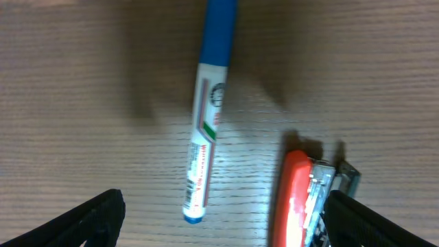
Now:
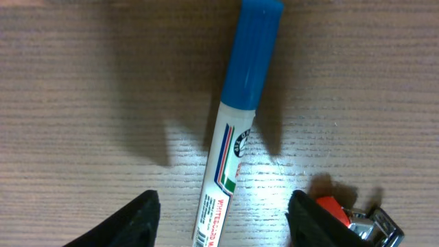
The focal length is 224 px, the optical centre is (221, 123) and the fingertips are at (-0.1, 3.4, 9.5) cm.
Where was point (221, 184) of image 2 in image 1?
[202, 131]
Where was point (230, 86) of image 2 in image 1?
[206, 47]
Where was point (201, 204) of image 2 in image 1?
[189, 153]
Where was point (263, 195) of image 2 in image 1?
[242, 152]
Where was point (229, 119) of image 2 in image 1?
[205, 74]
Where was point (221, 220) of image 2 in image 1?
[206, 165]
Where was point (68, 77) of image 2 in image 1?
[90, 55]
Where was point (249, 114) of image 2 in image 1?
[221, 69]
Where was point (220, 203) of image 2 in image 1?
[203, 148]
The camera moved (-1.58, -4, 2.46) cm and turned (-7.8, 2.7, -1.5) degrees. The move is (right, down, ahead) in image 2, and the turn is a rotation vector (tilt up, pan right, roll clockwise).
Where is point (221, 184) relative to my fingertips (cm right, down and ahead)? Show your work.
In image 1: (202, 131)
Lens distortion: small
Corrected for the turn = (202, 131) rotated by (7.8, -2.7, 1.5) degrees = (191, 100)
Parallax in y = 100 - 184 = -84 px
Pixels from centre = 100 - 123 = -23 px
Depth = (focal length * move down - pixels from centre * move ahead) / parallax = (224 * (-4) - (-23) * 2.46) / (-84) = (-896 - (-56.58)) / (-84) = -839.42 / (-84) = 10.0 cm
Right of the camera = (x - centre x) * depth / focal length = (221 - 221) * 10.0 / 224 = 0.0 cm
Down from the camera = (y - centre y) * depth / focal length = (184 - 123) * 10.0 / 224 = 2.7 cm
From the fingertips = (right, down, depth) - fingertips = (0.0, 2.7, 10.0) - (-0.1, 3.4, 9.5) = (0.1, -0.7, 0.5) cm
Between the fingers? maybe
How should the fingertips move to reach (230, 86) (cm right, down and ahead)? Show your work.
In image 1: (206, 47)
Lens distortion: small
Corrected for the turn = (206, 47) rotated by (7.8, -2.7, 1.5) degrees = (197, 10)
Parallax in y = 10 - 86 = -76 px
Pixels from centre = 10 - 123 = -113 px
Depth = (focal length * move down - pixels from centre * move ahead) / parallax = (224 * (-4) - (-113) * 2.46) / (-76) = (-896 - (-277.98)) / (-76) = -618.02 / (-76) = 8.1 cm
Right of the camera = (x - centre x) * depth / focal length = (230 - 221) * 8.1 / 224 = 0.3 cm
Down from the camera = (y - centre y) * depth / focal length = (86 - 123) * 8.1 / 224 = -1.3 cm
From the fingertips = (right, down, depth) - fingertips = (0.3, -1.3, 8.1) - (-0.1, 3.4, 9.5) = (0.4, -4.7, -1.4) cm
Between the fingers? no
